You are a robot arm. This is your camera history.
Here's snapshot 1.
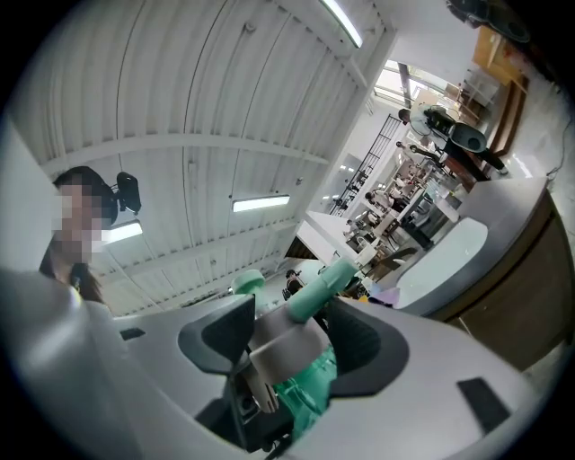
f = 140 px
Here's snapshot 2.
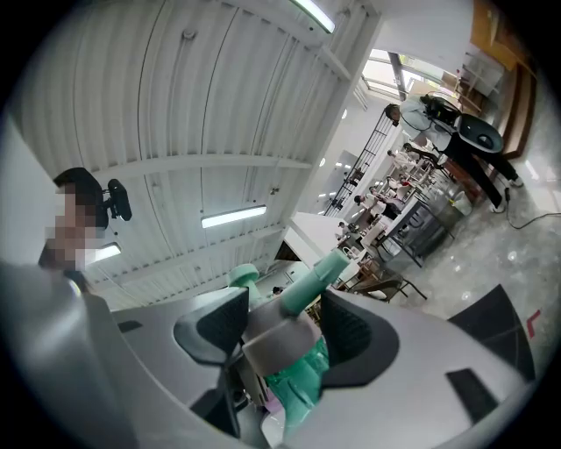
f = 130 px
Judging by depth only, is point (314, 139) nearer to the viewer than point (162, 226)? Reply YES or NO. NO
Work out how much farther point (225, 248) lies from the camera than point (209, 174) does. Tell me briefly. Roughly 1.24 m.
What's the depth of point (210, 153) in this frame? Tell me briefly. 1.55 m, roughly.
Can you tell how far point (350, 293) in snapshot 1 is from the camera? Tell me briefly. About 3.42 m.
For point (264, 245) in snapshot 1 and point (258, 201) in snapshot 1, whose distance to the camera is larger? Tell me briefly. That's point (264, 245) in snapshot 1.
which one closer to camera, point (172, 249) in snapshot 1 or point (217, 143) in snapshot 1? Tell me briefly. Point (217, 143) in snapshot 1, it seems.
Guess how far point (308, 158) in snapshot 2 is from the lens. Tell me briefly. Around 2.75 m.
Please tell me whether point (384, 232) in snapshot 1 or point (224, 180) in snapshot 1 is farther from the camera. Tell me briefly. Point (384, 232) in snapshot 1 is the farther one.
